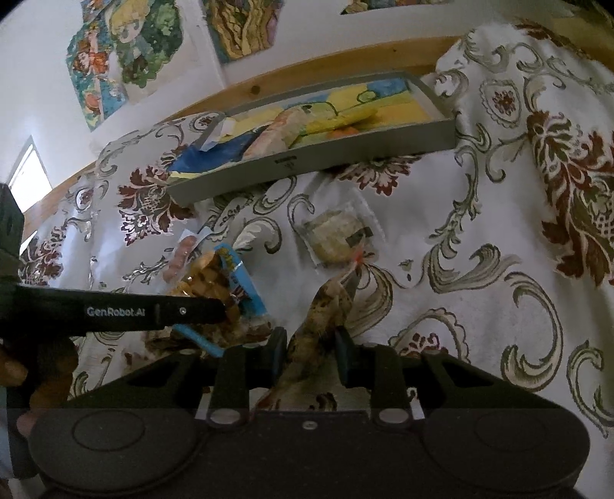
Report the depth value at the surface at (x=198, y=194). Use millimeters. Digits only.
335
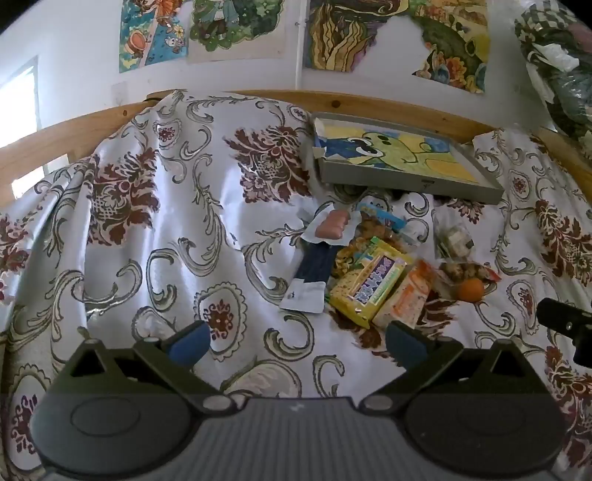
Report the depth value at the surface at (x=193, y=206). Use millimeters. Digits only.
341
